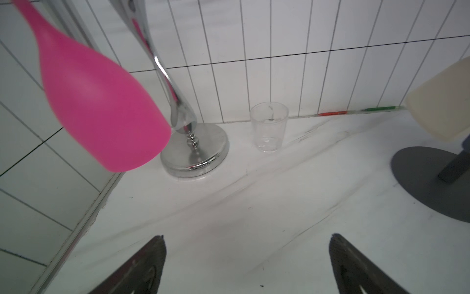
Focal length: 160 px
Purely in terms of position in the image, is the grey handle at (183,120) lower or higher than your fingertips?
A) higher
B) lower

A

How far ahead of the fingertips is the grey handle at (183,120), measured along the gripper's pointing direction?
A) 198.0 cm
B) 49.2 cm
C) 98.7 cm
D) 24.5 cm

D

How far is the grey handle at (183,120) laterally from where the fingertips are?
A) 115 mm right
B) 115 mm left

B

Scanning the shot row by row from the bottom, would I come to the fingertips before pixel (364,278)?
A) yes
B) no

B

